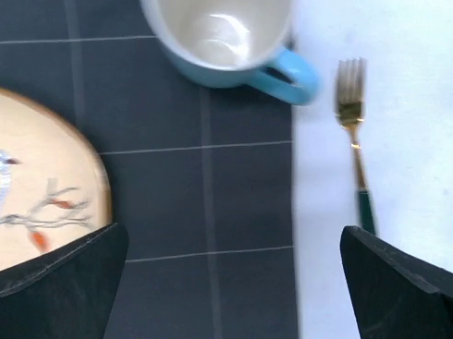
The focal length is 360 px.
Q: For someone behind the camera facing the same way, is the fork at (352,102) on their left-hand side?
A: no
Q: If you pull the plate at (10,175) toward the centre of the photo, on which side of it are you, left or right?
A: right
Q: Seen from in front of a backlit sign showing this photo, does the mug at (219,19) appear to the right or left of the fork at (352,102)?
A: left
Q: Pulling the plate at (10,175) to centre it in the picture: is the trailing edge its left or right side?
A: left
